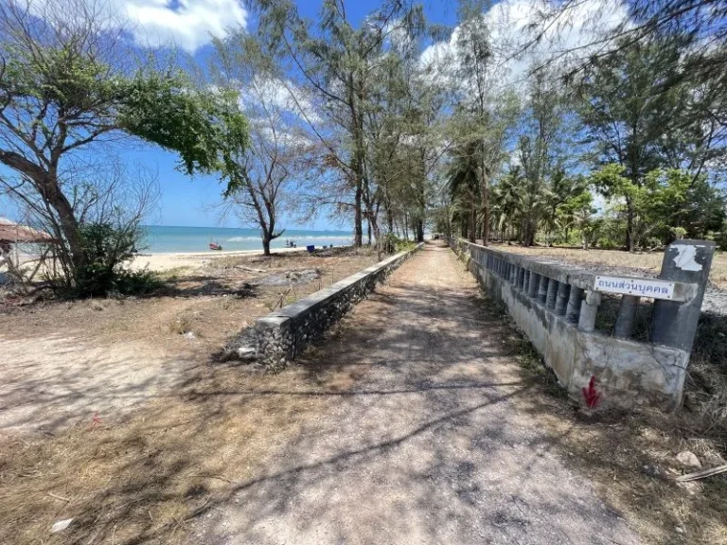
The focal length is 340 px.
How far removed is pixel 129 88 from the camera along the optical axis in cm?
653

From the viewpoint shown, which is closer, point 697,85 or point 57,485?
point 57,485

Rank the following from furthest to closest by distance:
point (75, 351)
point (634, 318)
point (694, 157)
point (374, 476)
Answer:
point (694, 157) > point (75, 351) > point (634, 318) > point (374, 476)

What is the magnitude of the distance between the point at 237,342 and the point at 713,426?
426 centimetres

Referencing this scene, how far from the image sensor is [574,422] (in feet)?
8.76

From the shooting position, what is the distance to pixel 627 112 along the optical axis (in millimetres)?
4469

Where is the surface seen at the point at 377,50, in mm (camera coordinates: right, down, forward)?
(393, -6360, 9750)

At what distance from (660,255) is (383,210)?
1180cm

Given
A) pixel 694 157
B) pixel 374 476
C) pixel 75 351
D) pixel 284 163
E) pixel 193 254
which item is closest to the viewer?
pixel 374 476

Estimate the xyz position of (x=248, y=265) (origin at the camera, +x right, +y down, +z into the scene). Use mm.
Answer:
(-4594, -284, 13594)

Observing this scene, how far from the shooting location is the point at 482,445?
2.44 m

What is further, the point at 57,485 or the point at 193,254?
the point at 193,254

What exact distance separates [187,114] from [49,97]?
2.22m

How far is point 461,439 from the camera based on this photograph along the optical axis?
250 cm

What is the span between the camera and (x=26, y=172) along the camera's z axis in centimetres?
649

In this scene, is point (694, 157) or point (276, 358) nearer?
point (276, 358)

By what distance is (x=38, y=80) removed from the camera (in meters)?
5.95

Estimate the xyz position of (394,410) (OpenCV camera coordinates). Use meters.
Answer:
(0.26, 1.18, 2.91)

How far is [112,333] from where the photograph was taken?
486 centimetres

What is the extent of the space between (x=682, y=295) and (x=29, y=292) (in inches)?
388

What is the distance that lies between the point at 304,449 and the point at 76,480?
4.37ft

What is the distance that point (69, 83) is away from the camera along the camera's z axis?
19.9 ft

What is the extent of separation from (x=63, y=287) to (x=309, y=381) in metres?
6.67
